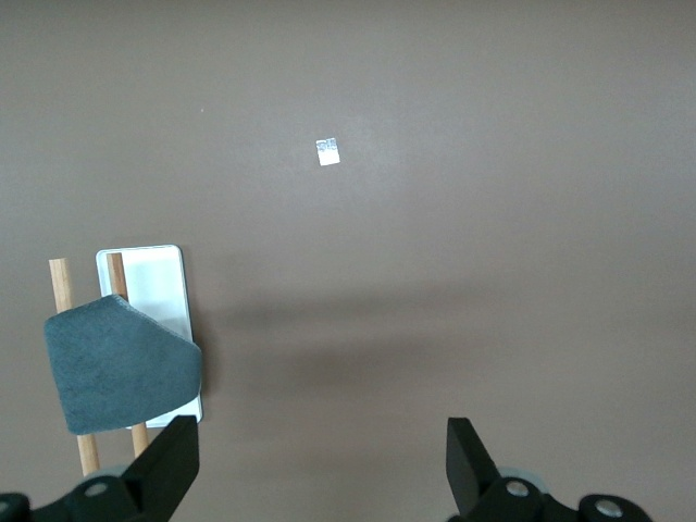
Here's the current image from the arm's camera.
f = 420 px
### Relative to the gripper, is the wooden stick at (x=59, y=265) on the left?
Yes

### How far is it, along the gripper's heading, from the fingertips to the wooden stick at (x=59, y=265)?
0.249 meters

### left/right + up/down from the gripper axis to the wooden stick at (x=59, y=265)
0.277 meters left / 0.040 meters up

